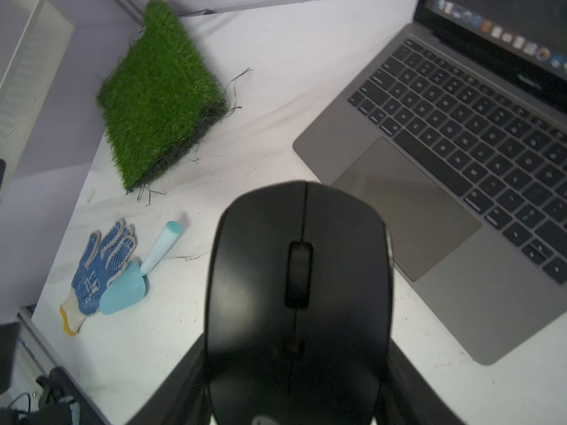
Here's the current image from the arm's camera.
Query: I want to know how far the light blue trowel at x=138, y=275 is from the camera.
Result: about 42 centimeters
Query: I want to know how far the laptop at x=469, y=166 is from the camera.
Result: about 24 centimeters
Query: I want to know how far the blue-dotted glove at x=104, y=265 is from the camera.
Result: about 47 centimeters
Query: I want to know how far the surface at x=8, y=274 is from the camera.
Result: about 56 centimeters
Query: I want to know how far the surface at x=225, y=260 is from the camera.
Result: about 7 centimeters
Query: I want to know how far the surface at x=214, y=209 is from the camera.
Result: about 39 centimeters
